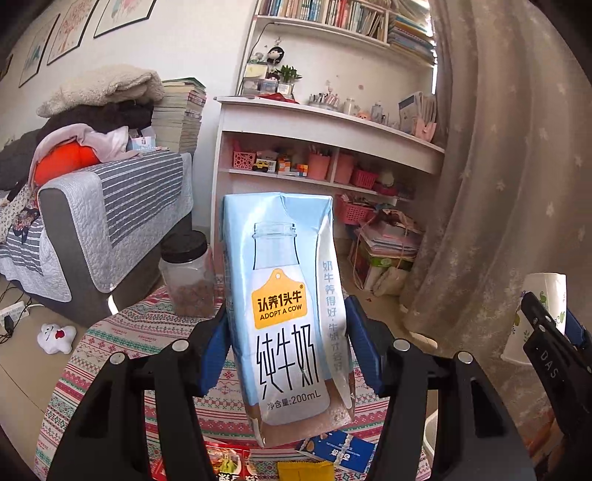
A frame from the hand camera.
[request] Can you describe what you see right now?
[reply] My gripper is holding a light blue milk carton above a table with a patterned cloth, in a cluttered room with shelves, a long curtain and a piece of furniture piled with fabric and books.
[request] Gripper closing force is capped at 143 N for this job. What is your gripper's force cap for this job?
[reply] 143 N
[request] How far is it from the point at 122,333 over to the black lid at 184,246? Spell it out.
[reply] twenty-two centimetres
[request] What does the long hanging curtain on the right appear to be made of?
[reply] It looks like it's made of woven fabric.
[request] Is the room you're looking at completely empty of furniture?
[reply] No, it isn't.
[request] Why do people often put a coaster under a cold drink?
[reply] To protect the table from moisture.
[request] Can you measure pixel 157,281 to the pale blue milk carton at 285,311? Spell it out.
[reply] ninety-one centimetres
